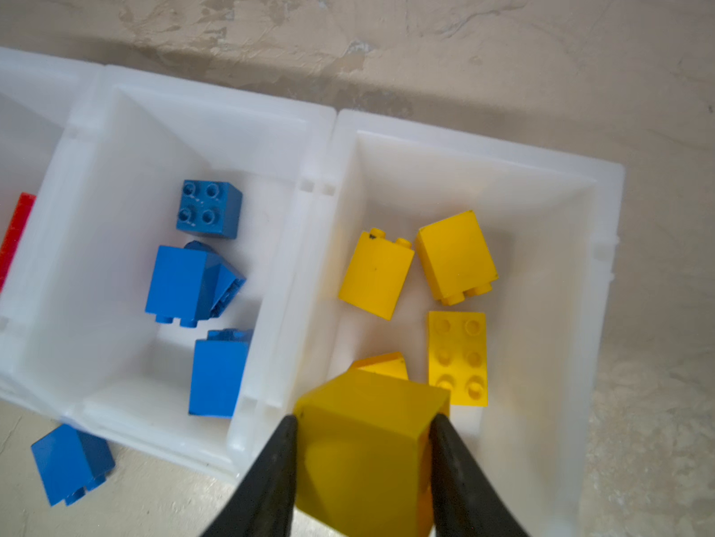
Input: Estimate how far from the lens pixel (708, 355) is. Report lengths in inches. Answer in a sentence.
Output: That's 6.8 inches.
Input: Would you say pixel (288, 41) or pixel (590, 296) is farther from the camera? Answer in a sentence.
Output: It's pixel (288, 41).
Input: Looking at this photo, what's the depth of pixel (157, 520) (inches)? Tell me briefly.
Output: 7.8 inches, roughly.
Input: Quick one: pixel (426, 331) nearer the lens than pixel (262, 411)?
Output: no
